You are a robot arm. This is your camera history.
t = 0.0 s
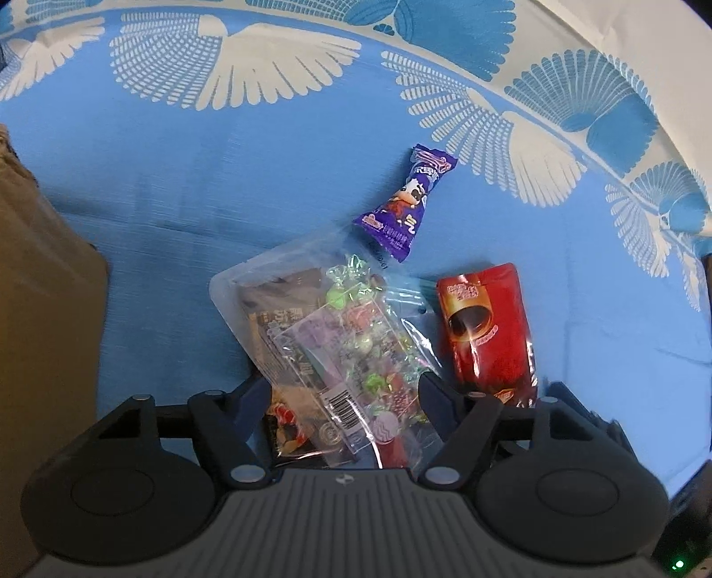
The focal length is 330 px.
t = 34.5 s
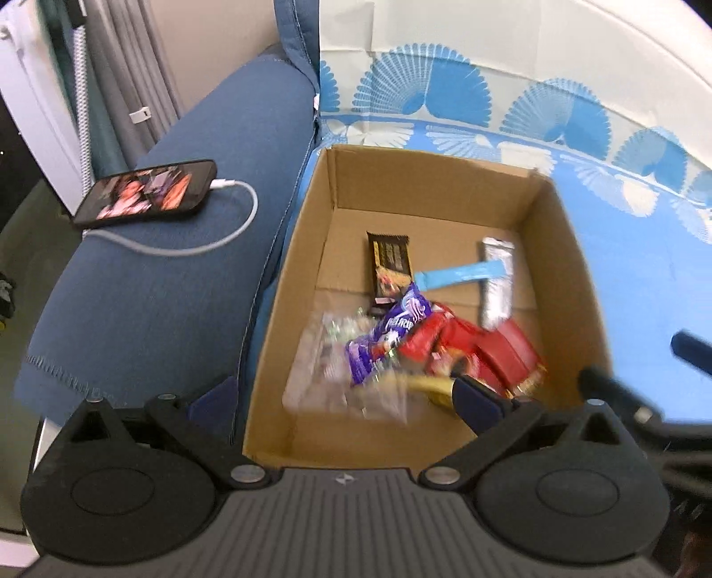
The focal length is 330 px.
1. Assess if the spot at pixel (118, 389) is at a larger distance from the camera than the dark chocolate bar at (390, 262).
no
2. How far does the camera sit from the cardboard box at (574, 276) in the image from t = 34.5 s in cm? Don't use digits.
twenty-eight centimetres
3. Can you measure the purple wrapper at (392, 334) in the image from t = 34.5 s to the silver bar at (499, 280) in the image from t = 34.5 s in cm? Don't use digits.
sixteen centimetres
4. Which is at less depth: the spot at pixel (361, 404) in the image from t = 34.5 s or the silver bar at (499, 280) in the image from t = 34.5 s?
the spot at pixel (361, 404) in the image from t = 34.5 s
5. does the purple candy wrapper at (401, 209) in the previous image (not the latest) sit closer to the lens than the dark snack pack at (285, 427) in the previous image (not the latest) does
no
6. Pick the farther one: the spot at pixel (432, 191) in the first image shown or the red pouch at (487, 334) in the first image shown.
the spot at pixel (432, 191) in the first image shown
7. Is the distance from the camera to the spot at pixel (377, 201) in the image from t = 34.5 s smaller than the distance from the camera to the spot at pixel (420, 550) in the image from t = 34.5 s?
no
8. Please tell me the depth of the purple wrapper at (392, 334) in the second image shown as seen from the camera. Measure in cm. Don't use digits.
thirty centimetres
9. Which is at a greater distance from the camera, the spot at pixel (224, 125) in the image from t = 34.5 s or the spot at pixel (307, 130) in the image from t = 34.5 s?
the spot at pixel (307, 130) in the image from t = 34.5 s
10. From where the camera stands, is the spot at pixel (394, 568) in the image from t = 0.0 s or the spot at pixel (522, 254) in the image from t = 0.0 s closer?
the spot at pixel (394, 568) in the image from t = 0.0 s
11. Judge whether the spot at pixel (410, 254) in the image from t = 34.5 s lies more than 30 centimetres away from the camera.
yes
